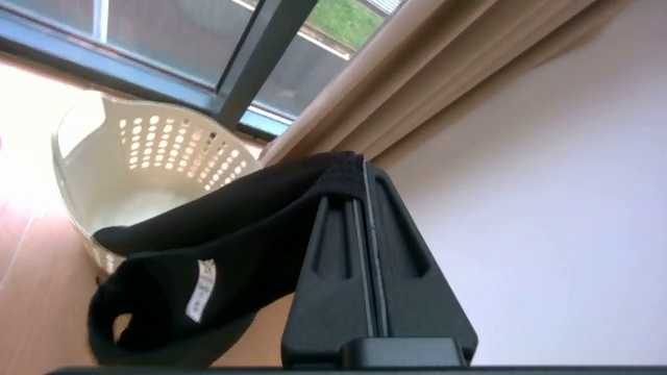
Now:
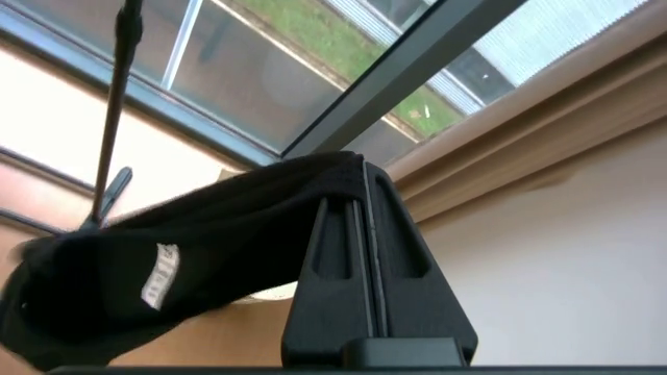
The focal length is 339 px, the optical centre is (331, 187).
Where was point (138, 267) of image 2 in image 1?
moved
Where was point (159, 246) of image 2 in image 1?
moved
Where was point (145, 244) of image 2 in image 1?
moved
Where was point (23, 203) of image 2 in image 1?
out of view
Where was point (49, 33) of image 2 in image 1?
out of view
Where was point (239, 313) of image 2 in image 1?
hidden
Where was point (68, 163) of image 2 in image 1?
out of view
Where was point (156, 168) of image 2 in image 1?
[35, 143]
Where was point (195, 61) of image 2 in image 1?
out of view
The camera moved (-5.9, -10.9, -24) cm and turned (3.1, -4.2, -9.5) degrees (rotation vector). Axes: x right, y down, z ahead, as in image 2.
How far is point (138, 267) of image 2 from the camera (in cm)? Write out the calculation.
In image 1: it moved, so can't triangulate
Estimated depth ≈ 17.4 cm
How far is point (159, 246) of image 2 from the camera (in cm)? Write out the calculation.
In image 1: it moved, so can't triangulate
Estimated depth ≈ 17.0 cm
